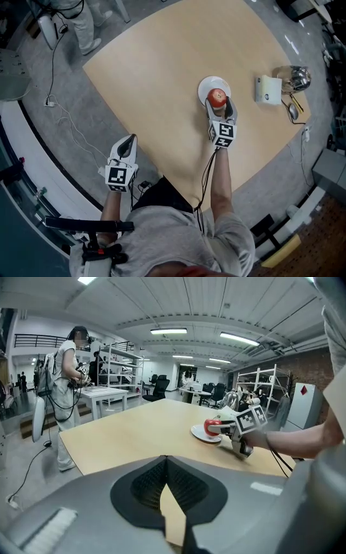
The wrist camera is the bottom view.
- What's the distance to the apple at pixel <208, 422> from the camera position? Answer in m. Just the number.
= 0.39
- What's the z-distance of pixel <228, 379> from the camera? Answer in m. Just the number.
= 4.97
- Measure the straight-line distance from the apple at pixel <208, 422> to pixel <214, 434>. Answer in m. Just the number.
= 0.06
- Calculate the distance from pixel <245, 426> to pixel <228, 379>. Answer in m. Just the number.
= 5.98
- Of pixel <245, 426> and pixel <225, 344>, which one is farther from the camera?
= pixel <225, 344>
